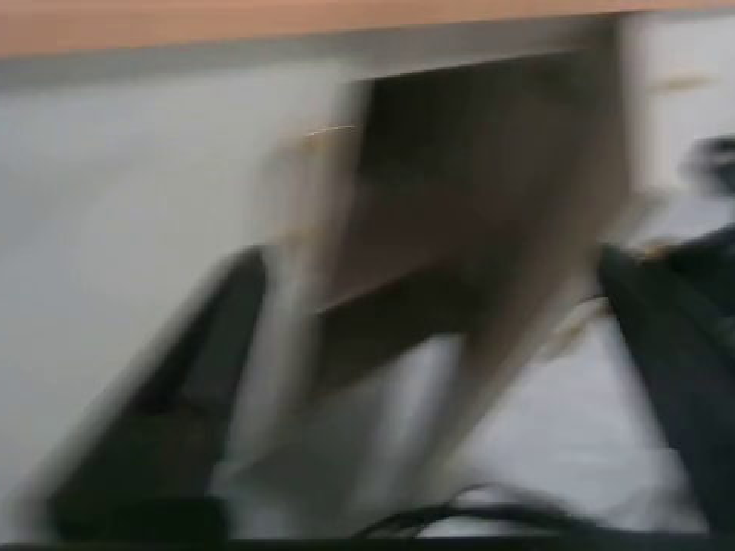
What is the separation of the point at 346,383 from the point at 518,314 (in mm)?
318

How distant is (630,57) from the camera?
1.871 feet

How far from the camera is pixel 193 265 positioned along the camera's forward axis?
13.77 inches

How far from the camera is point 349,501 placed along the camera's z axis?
87.6cm

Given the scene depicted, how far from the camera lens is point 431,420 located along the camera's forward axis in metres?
1.006

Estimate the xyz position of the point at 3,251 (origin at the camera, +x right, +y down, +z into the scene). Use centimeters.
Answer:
(-17.7, -1.1, 25.3)

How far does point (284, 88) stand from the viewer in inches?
11.28

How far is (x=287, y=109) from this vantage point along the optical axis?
11.78 inches

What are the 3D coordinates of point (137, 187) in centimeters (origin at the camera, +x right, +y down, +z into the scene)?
(-12.2, -4.7, 27.4)

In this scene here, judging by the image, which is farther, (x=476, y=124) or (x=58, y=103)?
(x=476, y=124)

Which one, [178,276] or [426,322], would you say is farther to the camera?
[426,322]

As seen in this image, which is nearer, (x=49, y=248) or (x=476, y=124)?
(x=49, y=248)

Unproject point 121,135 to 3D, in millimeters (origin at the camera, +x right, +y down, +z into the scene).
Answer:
(-118, -67, 248)

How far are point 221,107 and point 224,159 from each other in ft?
0.116

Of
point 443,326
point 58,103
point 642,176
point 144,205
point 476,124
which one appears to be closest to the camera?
point 58,103

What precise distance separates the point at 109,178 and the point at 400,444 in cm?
82.1

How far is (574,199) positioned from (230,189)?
1.757 ft

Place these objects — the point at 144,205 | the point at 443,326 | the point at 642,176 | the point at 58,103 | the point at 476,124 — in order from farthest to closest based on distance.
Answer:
the point at 443,326, the point at 476,124, the point at 642,176, the point at 144,205, the point at 58,103

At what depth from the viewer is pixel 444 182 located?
2.804 feet

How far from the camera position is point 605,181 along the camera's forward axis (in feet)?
2.137

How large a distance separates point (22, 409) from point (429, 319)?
0.729 meters

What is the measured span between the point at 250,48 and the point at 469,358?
832mm

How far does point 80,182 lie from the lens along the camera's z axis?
0.252m
